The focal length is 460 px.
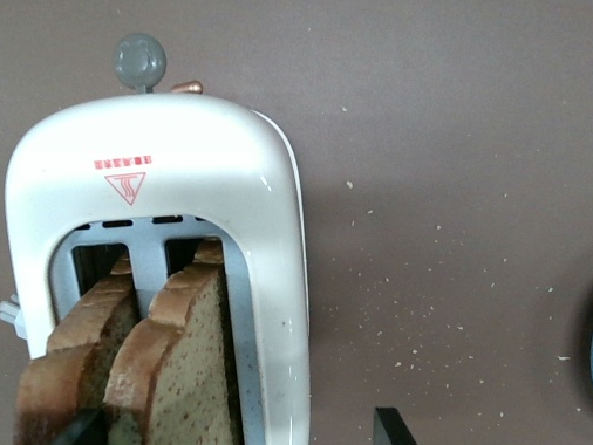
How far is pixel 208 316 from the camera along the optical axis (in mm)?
182

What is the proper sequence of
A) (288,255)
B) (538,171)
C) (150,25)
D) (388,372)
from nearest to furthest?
(288,255) → (150,25) → (538,171) → (388,372)

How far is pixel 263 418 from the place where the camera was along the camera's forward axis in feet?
0.67

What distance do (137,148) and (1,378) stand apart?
319 millimetres

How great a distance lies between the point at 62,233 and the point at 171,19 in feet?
0.67

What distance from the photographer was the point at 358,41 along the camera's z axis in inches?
13.01

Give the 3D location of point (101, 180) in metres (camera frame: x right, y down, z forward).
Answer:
(-0.079, -0.017, 0.181)

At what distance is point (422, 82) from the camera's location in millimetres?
336

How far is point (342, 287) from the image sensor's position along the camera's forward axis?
36.2 cm

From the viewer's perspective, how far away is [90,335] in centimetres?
16.0

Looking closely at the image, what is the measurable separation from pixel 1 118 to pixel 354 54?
0.879 feet

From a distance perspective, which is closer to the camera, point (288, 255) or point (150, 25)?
point (288, 255)

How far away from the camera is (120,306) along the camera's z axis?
0.599 feet

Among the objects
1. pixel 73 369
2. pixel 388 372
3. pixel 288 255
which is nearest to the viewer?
pixel 73 369

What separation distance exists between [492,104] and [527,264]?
0.410ft

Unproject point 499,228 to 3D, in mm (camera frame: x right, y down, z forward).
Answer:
(155, 5, 355)

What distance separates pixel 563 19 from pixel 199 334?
1.077 feet

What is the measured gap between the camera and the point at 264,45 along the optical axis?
33.0cm

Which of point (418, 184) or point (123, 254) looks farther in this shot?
point (418, 184)

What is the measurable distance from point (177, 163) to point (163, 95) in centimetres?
3.1

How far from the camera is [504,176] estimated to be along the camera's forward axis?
34.8 cm

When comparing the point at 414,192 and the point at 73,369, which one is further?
the point at 414,192

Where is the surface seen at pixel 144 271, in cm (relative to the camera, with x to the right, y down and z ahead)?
(-6.6, 2.1, 19.4)
